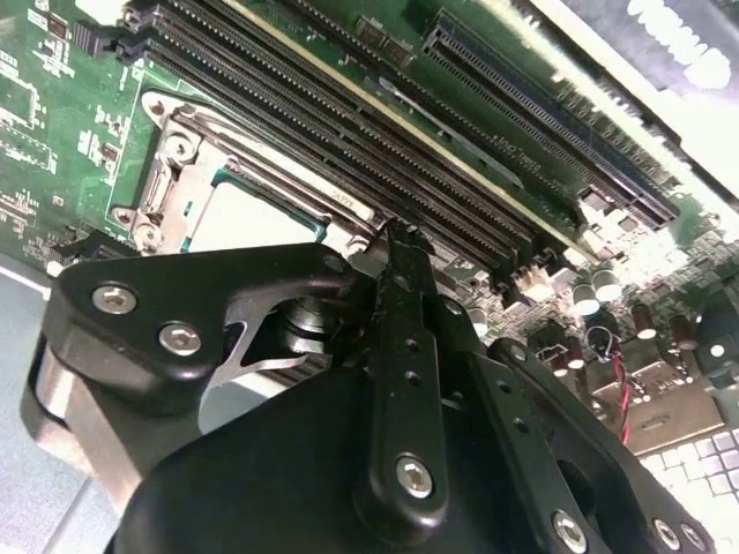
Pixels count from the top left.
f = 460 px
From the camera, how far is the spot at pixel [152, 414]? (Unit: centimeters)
Approximately 6.8 centimeters
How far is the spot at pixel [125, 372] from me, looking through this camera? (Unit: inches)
Approximately 2.6 inches
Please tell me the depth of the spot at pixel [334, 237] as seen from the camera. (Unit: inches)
Approximately 6.4 inches
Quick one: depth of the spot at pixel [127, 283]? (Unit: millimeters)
Approximately 74 millimeters
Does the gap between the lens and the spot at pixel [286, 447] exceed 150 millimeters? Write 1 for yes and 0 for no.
0
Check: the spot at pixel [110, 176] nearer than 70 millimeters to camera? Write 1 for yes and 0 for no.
0
